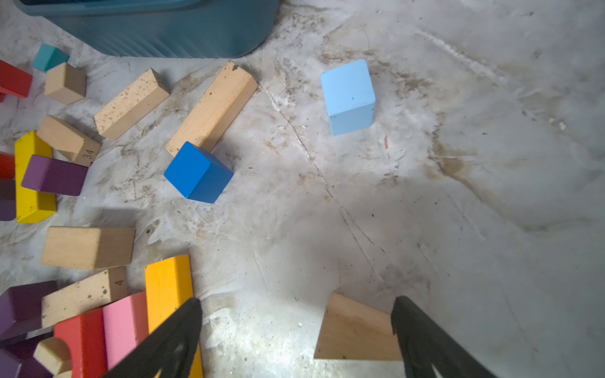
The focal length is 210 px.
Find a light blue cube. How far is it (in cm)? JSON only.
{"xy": [349, 96], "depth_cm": 13.0}
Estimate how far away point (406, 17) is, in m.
0.16
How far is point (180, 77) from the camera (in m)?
0.21
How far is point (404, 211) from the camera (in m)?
0.14
